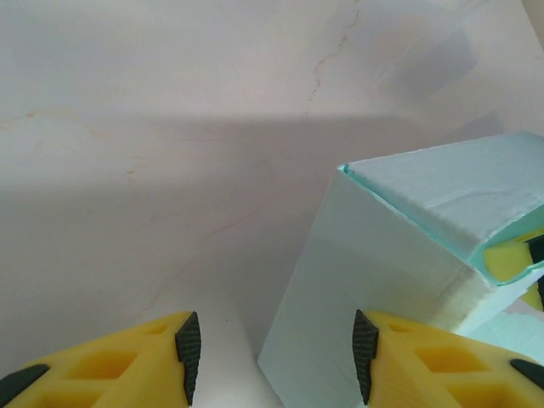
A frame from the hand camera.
Q: Measure the straight-line distance from the point at [65, 30] to the low wall seen at [382, 255].
A: Approximately 6.4 in.
Q: Measure the straight-line distance from the point at [166, 327] to the point at [16, 237].
A: Approximately 2.9 in.
Q: Measure the straight-line distance from the point at [257, 68] to the point at [110, 206].
A: Approximately 4.7 in.
